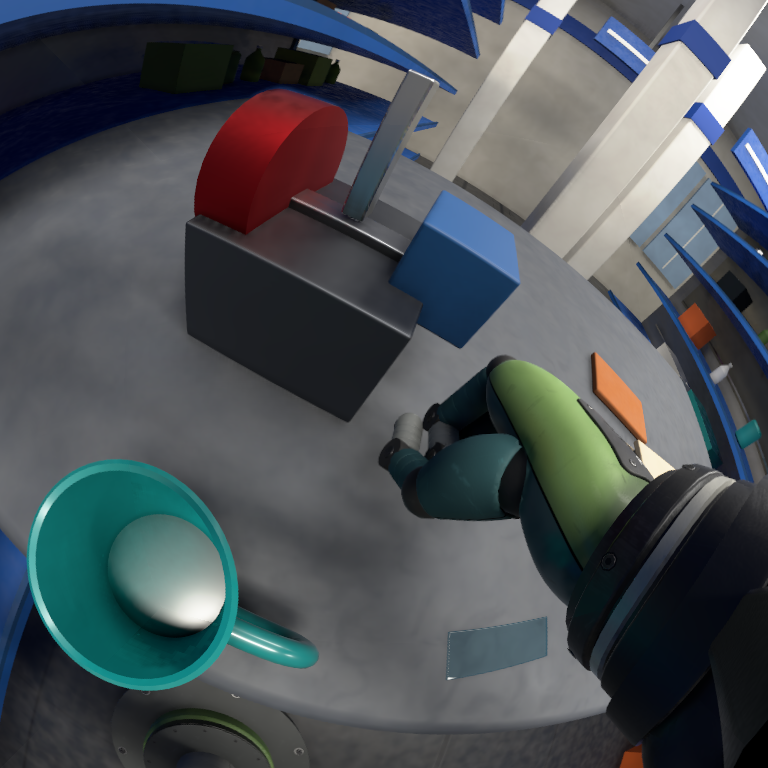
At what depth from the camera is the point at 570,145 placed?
3.051 metres

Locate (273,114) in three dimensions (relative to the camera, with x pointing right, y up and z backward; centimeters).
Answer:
(-5.3, 12.8, -11.4)

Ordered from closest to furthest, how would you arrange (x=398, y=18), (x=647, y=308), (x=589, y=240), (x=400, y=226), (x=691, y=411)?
(x=400, y=226), (x=691, y=411), (x=398, y=18), (x=589, y=240), (x=647, y=308)

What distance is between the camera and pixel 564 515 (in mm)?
66

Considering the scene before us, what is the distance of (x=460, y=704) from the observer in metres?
0.133

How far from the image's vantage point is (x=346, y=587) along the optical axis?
15.8 cm

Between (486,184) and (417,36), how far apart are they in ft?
7.739

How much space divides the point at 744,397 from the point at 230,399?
305.1 cm

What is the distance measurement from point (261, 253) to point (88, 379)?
0.142m

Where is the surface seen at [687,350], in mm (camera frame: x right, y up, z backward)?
(2819, 311, -2141)

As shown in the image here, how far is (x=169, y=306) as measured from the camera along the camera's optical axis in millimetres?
203

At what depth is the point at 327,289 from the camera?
14.4 centimetres

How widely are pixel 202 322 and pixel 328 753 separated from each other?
1129mm

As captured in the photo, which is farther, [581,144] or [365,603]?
[581,144]

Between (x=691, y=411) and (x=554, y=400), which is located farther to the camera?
(x=691, y=411)

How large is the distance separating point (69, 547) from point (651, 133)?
6.992 feet

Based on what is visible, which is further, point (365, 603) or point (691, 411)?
point (691, 411)

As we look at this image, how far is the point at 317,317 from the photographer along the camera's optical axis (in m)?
0.156

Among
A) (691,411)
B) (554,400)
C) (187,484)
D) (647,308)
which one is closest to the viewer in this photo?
(554,400)

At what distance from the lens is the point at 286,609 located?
139 mm

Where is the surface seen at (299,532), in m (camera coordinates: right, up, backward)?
(-0.047, -0.082, -0.165)

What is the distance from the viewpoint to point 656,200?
1643 millimetres

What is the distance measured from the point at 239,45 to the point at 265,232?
2883 millimetres
